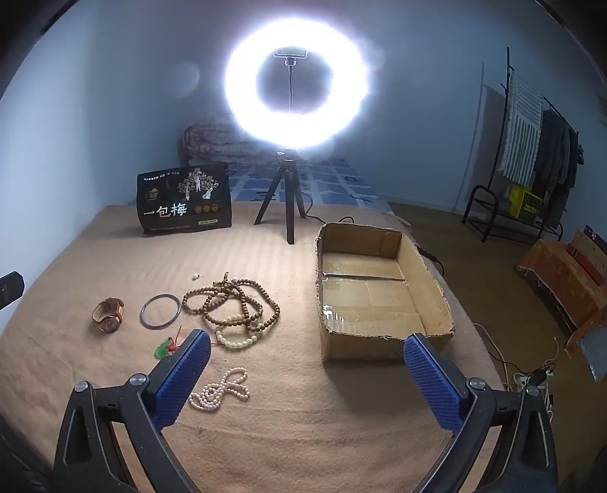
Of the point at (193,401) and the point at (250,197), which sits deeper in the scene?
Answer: The point at (250,197)
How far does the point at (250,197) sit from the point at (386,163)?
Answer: 136.7 cm
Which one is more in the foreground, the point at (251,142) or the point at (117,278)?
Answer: The point at (117,278)
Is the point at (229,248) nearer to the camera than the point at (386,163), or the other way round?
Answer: The point at (229,248)
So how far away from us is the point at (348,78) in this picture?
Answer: 33.4 cm
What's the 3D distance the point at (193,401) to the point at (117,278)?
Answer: 30.6 cm
